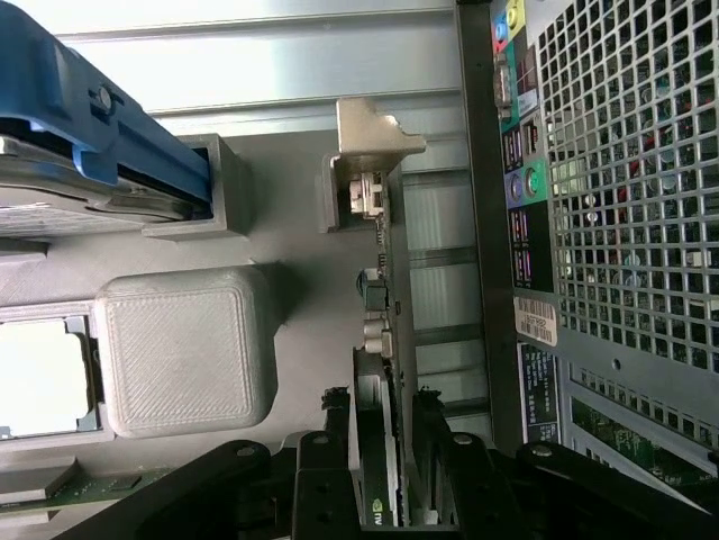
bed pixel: no bed visible
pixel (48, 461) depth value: 0.208 m
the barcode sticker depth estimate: 0.188 m
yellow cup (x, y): yellow cup not visible
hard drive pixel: (57, 196)
